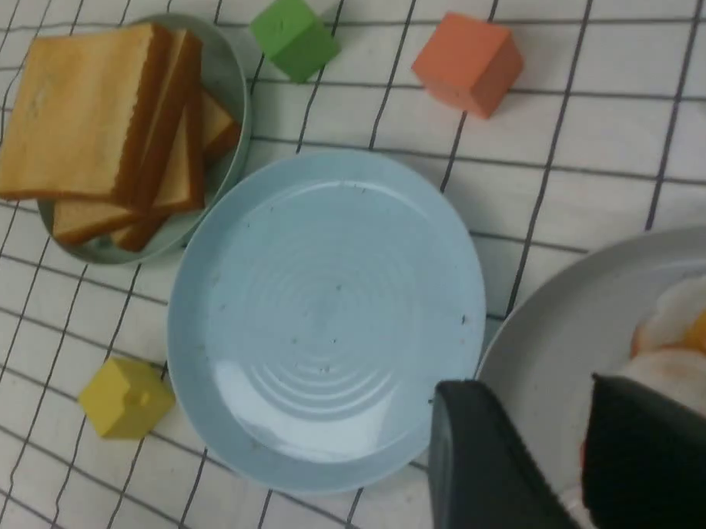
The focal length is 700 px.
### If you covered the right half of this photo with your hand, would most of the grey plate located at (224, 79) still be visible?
Yes.

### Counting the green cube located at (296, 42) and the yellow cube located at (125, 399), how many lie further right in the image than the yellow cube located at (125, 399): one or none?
One.

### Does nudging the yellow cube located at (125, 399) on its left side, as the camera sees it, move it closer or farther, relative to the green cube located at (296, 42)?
Closer.

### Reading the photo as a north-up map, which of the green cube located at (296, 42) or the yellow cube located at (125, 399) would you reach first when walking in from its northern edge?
The green cube.

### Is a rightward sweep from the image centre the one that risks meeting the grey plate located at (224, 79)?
No.

